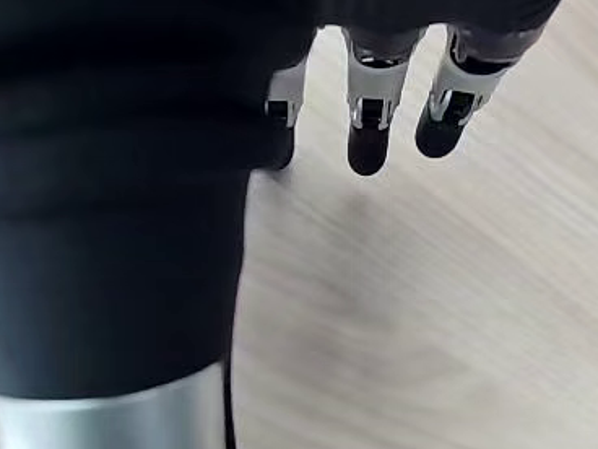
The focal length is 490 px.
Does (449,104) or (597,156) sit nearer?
(449,104)

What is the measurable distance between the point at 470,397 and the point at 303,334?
0.093 meters

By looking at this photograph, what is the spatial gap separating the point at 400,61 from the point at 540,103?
0.163 meters

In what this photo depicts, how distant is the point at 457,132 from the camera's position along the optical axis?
159 mm

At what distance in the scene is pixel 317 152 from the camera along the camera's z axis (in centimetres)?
23.4

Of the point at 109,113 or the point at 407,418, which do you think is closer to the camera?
the point at 109,113

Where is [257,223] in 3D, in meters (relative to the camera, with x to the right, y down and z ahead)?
(-0.019, 0.000, 0.223)

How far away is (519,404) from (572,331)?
50 mm

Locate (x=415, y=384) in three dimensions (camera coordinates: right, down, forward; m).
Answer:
(0.057, 0.078, 0.230)

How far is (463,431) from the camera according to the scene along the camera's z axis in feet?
0.765

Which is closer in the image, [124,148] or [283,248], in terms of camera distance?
[124,148]

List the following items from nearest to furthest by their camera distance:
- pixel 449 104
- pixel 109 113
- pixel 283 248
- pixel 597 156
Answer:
pixel 109 113, pixel 449 104, pixel 283 248, pixel 597 156

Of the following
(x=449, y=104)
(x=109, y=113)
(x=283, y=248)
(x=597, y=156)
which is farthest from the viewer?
(x=597, y=156)

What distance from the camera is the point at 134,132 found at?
4.5 cm

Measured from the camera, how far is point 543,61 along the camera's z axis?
0.888ft

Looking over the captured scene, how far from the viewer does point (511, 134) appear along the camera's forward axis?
0.261 meters

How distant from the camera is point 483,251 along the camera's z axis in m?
0.248

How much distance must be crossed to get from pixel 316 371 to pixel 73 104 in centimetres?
19.6

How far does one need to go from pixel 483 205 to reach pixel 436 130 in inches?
4.28

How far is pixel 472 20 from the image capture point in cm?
8.6

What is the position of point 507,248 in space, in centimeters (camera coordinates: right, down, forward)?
(10.7, 1.2, 25.2)

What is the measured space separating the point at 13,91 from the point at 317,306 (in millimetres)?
191

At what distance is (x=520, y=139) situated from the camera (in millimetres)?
262
